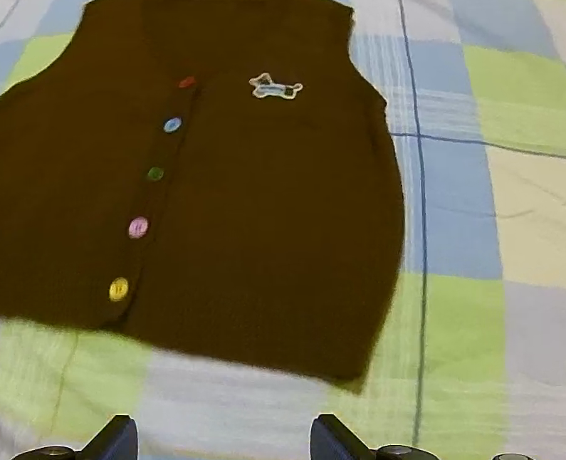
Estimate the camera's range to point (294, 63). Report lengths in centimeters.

The camera is 60.2 cm from point (294, 63).

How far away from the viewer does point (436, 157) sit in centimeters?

About 53.3 cm.

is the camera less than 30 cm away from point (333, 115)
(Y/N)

N

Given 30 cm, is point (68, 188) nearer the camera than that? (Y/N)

N

